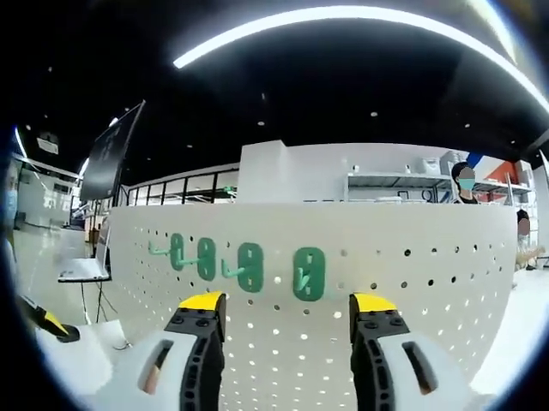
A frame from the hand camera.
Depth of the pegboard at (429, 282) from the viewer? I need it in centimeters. 10.4
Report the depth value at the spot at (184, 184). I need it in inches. 159.6
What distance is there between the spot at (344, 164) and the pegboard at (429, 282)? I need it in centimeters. 214.2
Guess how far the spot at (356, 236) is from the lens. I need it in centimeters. 13.0
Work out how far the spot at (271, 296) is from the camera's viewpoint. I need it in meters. 0.144
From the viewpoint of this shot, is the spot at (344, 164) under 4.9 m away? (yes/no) Yes
